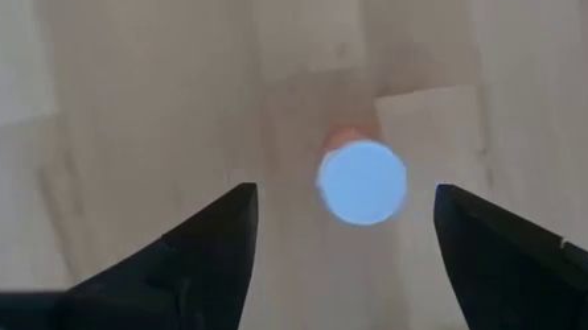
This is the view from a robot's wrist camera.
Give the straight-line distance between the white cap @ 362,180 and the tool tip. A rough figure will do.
About 1 in straight-line.
